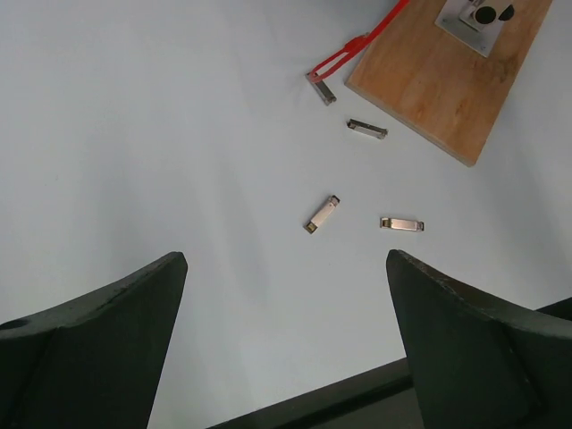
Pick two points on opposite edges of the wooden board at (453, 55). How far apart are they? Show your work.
Actual size ≈ 21.4 cm
Edge pixels: (389, 26), (511, 83)
Size in the image = sqrt((511 - 389)^2 + (83 - 26)^2) = 135 px
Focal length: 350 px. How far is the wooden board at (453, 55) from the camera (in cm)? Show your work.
Depth = focal length * actual size / size in the image = 350 * 21.4 / 135 = 55.5 cm
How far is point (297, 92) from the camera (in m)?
0.486
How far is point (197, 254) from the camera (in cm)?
42.6
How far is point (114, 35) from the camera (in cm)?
45.8
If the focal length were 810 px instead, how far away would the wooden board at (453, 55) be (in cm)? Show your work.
Depth = focal length * actual size / size in the image = 810 * 21.4 / 135 = 128.4 cm
